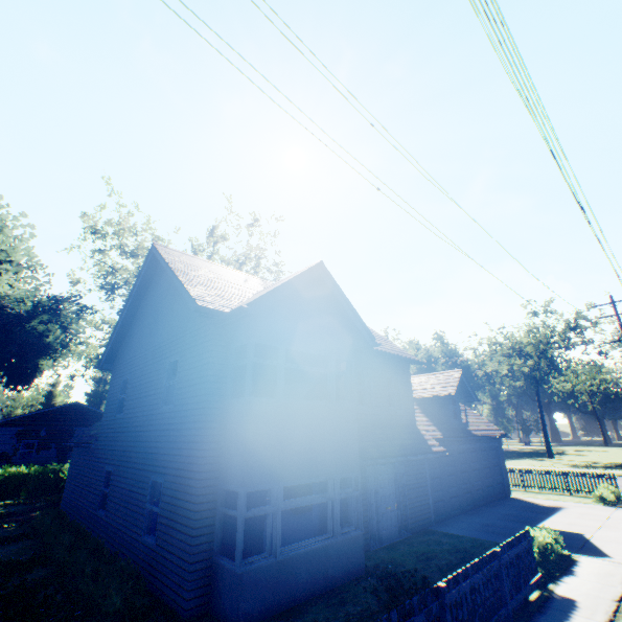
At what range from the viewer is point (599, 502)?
678 inches

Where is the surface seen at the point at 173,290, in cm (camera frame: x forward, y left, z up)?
(1279, 523, 79)

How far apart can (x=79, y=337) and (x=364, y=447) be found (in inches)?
1687

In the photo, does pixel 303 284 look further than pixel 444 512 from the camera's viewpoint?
No

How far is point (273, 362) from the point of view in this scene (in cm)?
916

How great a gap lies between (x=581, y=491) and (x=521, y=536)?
1697 centimetres

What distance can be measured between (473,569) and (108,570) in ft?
26.6

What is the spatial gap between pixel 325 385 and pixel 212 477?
13.8 feet

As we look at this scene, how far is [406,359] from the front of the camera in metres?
15.2

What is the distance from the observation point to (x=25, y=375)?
34.4 metres

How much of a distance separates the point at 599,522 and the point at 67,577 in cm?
1951

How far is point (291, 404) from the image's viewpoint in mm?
9211

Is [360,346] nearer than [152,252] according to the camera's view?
Yes

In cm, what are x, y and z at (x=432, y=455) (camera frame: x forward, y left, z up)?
(1278, -464, -552)

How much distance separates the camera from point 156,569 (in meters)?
8.71

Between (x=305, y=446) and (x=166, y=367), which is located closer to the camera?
(x=305, y=446)

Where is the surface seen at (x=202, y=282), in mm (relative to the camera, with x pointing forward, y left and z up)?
(11492, 3706, 959)

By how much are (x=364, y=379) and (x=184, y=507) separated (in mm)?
8000

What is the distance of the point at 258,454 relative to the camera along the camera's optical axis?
8.16m

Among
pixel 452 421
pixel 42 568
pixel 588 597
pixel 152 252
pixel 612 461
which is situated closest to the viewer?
pixel 588 597

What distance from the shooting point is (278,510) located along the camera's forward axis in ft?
26.7

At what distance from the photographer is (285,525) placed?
48.0 ft

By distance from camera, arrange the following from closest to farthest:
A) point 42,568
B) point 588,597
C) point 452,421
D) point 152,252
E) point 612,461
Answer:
point 588,597 → point 42,568 → point 152,252 → point 452,421 → point 612,461
